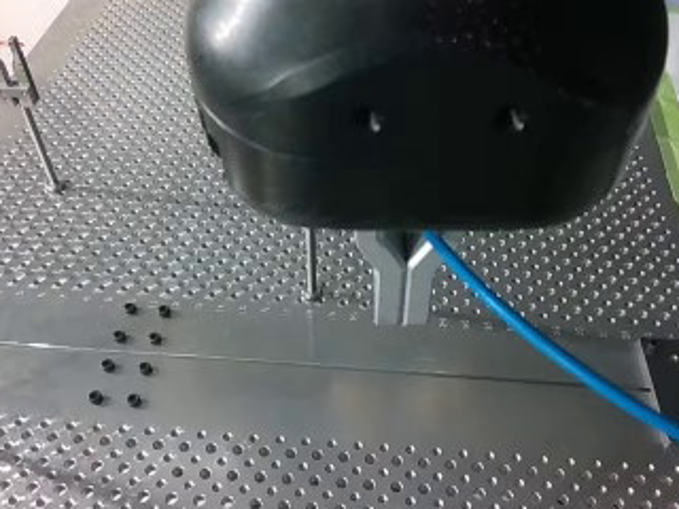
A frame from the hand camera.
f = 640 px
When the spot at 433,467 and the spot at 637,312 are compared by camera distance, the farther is the spot at 637,312.
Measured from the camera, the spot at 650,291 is 600mm away.
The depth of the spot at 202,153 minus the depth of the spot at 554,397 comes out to 212mm.
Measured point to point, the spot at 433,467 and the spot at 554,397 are 121mm apart.
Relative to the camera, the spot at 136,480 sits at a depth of 467mm.
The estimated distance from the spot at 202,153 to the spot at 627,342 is 479mm.
